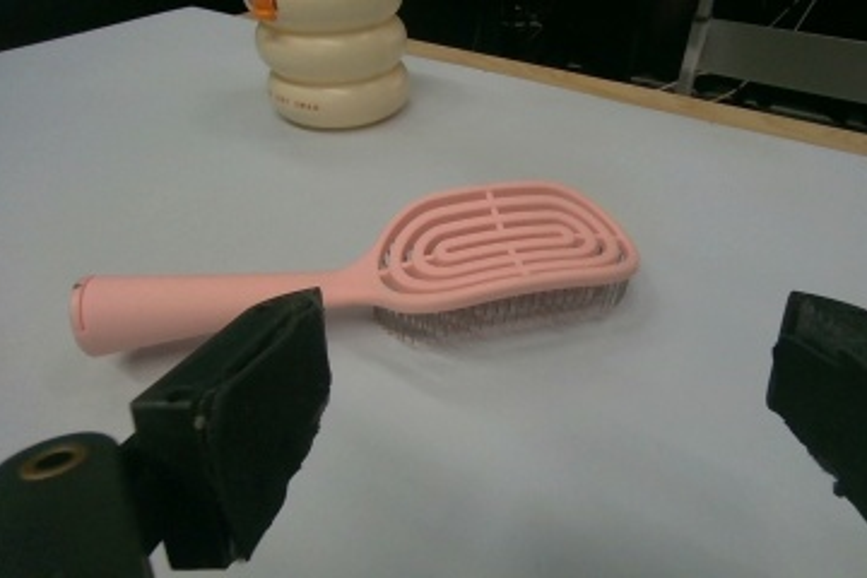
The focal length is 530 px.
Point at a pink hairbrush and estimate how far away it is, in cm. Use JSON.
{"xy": [502, 254], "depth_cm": 21.8}
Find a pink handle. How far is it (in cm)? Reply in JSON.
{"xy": [133, 311], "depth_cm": 19.0}
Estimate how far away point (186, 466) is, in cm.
6.1
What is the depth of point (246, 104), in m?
0.402
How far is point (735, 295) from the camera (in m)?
0.249
